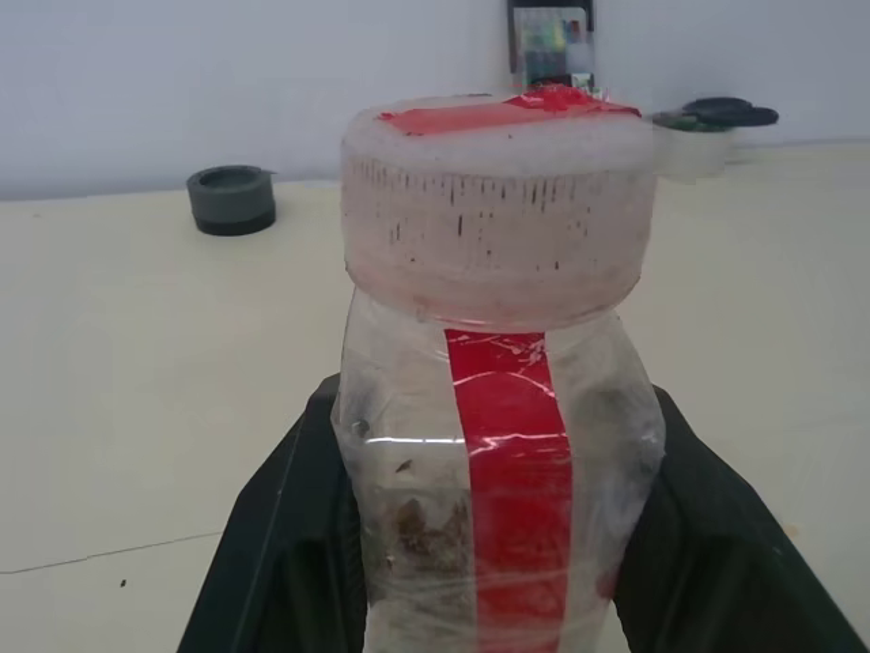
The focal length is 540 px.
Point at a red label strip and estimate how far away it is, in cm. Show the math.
Position in the image: (518, 445)
Edges: (472, 494), (571, 483)
Span in the image = √((571 − 472)² + (494 − 483)²) = 100 px
Physical span ≈ 1.1 cm
Depth = focal length × physical span ÷ span in the image = 540 × 1.1 ÷ 100 = 5.9 cm
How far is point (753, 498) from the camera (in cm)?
6.4
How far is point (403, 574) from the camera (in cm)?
6.7
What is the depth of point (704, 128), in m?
0.501
